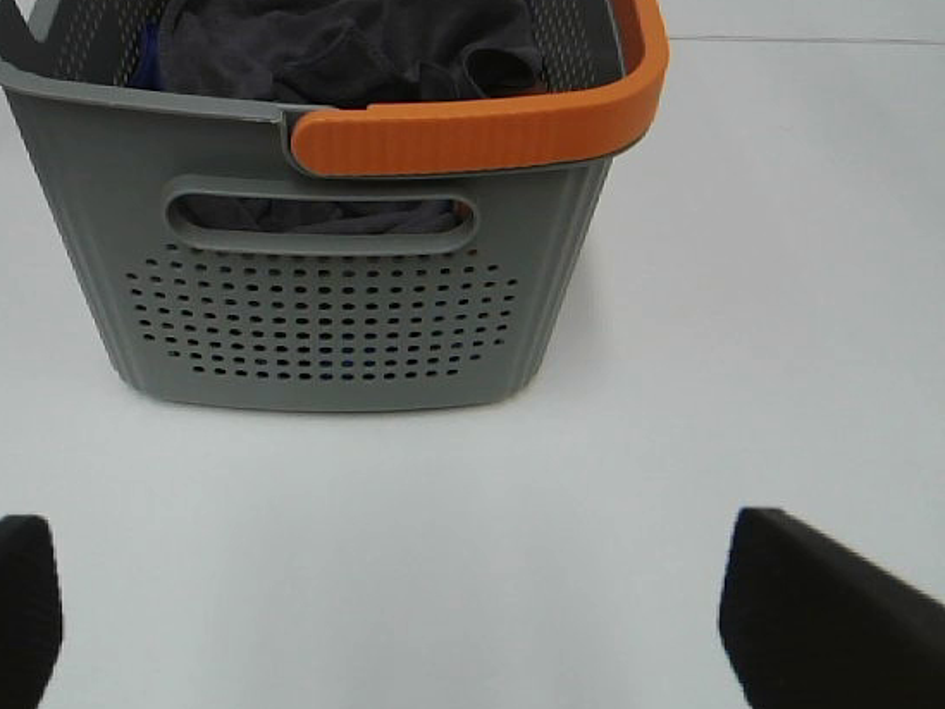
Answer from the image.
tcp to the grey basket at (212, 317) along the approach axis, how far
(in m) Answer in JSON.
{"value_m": 0.257}
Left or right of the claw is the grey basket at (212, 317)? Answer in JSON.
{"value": "left"}
